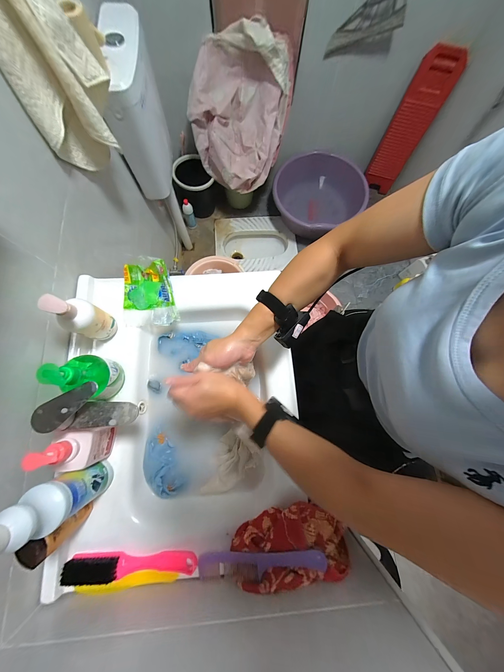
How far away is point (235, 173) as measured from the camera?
121.8cm

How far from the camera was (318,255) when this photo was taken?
0.318 metres

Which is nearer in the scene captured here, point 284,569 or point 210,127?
point 284,569

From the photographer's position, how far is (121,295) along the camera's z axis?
0.546 metres

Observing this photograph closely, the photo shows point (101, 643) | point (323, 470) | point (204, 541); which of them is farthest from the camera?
point (204, 541)

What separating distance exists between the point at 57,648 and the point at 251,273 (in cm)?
68.1

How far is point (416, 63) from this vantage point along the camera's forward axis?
3.392 feet

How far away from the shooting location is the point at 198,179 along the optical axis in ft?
4.256

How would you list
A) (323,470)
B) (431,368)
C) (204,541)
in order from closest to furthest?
1. (431,368)
2. (323,470)
3. (204,541)

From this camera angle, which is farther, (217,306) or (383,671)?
(217,306)

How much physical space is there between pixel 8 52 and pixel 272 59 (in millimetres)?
1055

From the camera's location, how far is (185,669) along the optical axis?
0.272 meters

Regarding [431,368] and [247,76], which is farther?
[247,76]

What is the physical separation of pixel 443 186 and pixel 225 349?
0.300 meters

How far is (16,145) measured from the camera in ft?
1.416

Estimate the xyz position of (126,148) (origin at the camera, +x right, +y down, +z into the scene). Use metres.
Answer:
(-0.408, -0.610, 0.719)

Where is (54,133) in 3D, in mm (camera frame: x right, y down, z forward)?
(-391, -401, 439)

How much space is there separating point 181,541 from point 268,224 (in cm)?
162.0

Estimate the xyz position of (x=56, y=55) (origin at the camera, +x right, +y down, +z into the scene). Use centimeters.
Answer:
(-35.0, -50.1, 39.6)

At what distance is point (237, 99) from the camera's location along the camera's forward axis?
3.658 ft

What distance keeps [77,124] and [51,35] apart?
126 millimetres

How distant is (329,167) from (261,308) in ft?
5.326

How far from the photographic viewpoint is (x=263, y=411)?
1.037ft
